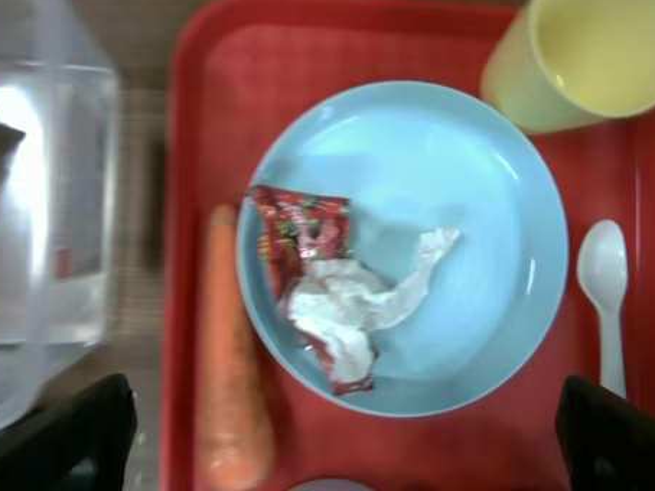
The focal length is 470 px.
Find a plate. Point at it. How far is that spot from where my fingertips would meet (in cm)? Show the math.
Where the fingertips would meet: at (345, 398), depth ≈ 9.5 cm
Plate: at (401, 146), depth ≈ 27.5 cm
Forward = object depth − fingertip depth = 27.5 − 9.5 = 18.0 cm
Right of the fingertips ≈ 3.1 cm
Down from the fingertips ≈ -8.4 cm
Straight-line distance = √(forward² + right² + down²) = √(18.0² + 3.1² + (-8.4)²) = 20.1 cm
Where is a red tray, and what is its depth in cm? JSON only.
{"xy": [280, 48], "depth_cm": 27.5}
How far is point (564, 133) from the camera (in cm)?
29.1
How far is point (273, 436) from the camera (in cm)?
26.7
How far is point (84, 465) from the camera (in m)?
0.080
